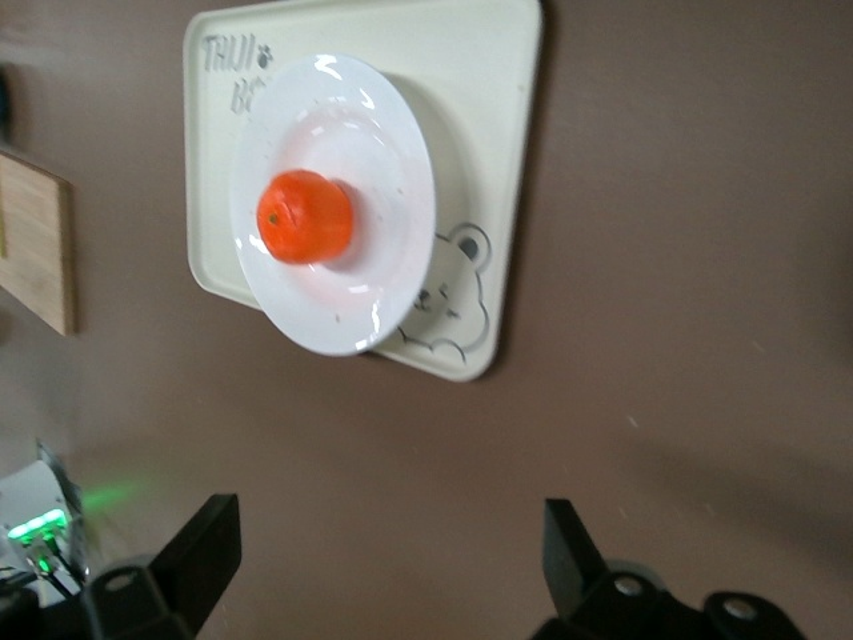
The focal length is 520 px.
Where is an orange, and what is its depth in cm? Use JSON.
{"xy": [303, 210], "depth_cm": 38.4}
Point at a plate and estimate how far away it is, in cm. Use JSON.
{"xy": [329, 116], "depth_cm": 41.0}
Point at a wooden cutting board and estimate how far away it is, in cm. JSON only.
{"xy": [36, 276], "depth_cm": 82.9}
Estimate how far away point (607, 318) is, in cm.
31.9
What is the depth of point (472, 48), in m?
0.34
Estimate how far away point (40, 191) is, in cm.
76.1
